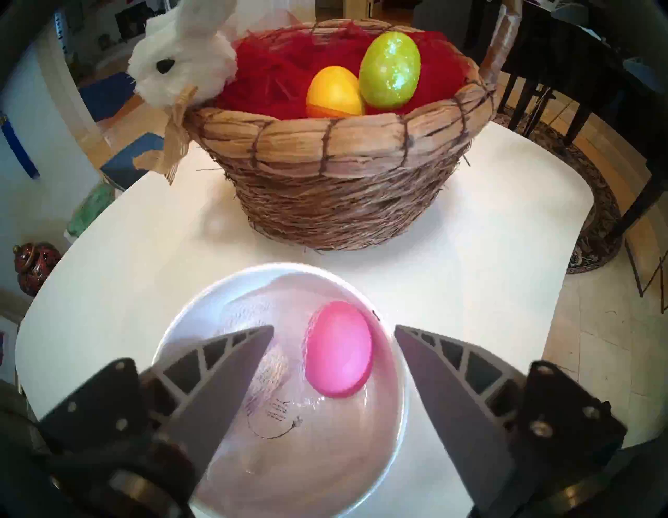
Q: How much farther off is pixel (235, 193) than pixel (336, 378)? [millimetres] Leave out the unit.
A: 138
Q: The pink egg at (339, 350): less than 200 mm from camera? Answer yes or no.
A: Yes.
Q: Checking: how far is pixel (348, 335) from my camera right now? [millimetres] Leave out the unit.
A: 132
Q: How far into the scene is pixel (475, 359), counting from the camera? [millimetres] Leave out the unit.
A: 79
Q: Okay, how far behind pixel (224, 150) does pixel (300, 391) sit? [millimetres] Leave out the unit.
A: 25
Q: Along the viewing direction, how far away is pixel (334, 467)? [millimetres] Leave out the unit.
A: 119
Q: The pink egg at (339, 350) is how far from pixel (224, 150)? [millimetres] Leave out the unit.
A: 121
